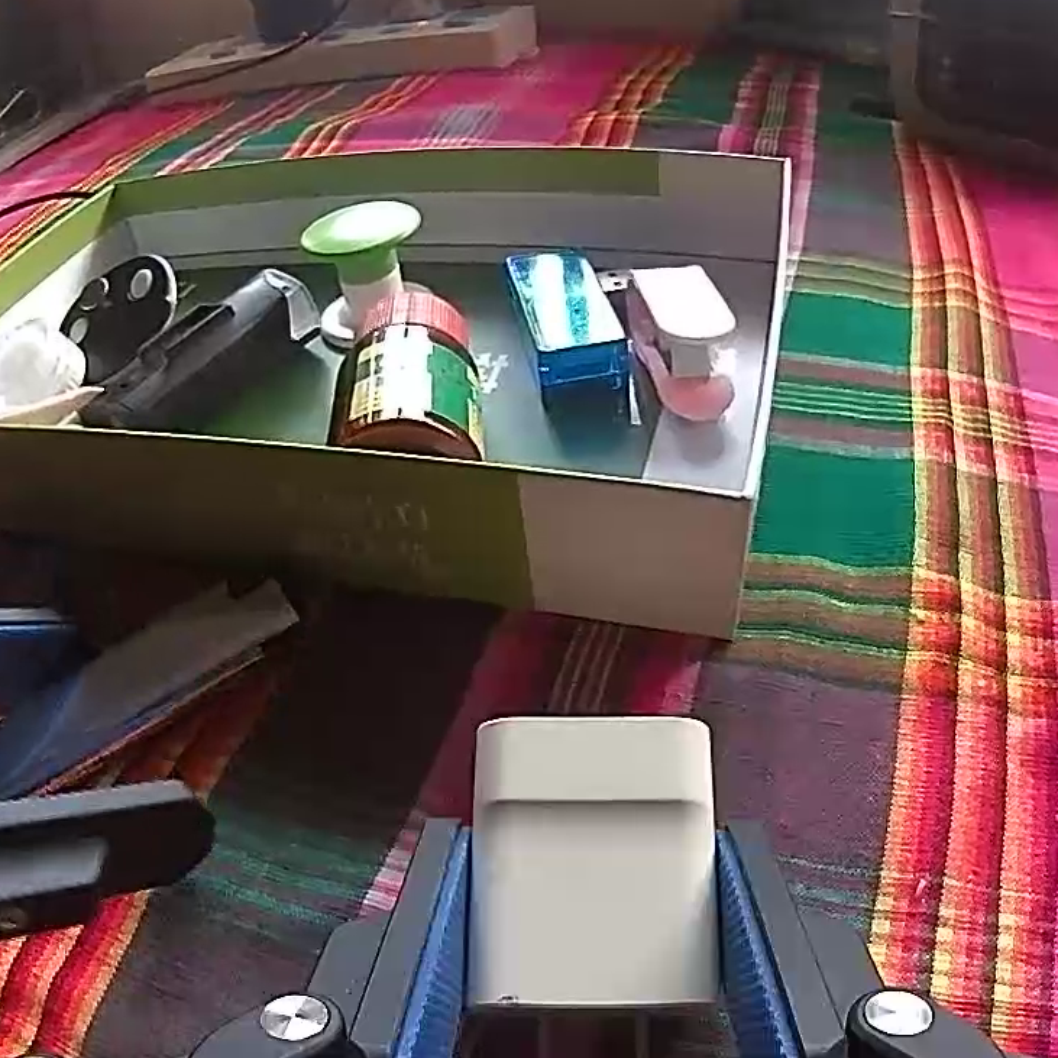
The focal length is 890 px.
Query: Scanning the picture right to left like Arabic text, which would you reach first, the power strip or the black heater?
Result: The black heater
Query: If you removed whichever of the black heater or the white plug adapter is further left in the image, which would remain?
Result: The black heater
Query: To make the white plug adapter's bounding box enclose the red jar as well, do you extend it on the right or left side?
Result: Left
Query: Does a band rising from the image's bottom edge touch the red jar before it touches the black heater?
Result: Yes
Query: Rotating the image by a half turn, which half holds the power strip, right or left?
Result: Right
